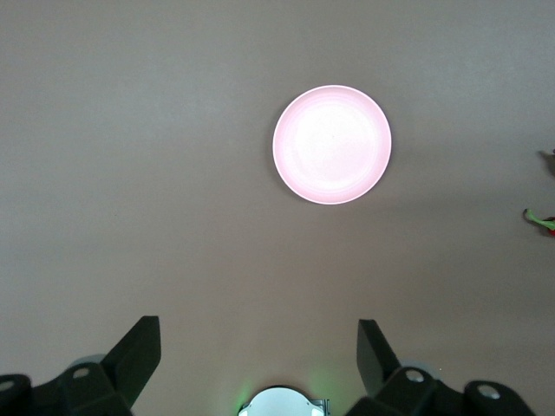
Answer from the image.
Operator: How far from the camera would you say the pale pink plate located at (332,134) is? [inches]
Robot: Estimated at 22.6 in.
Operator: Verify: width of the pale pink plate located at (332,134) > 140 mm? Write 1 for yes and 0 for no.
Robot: 1
